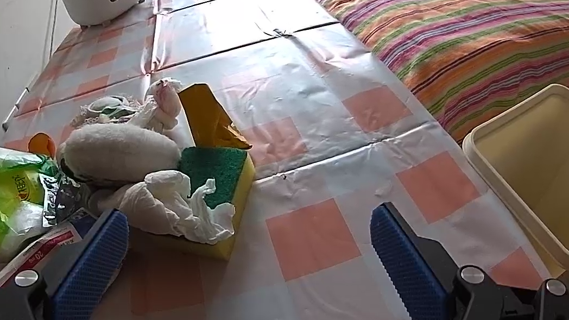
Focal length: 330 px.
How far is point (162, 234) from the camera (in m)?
0.206
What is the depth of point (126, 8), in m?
0.733
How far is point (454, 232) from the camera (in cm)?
20.2
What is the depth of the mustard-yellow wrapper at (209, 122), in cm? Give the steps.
Physical span ≈ 3.8 cm
Endpoints: (192, 136), (226, 111)
Apparent span = √((226 - 192)² + (136 - 111)²) = 42 px
Depth = focal length · physical span / apparent span = 330 · 3.8 / 42 = 29.9 cm
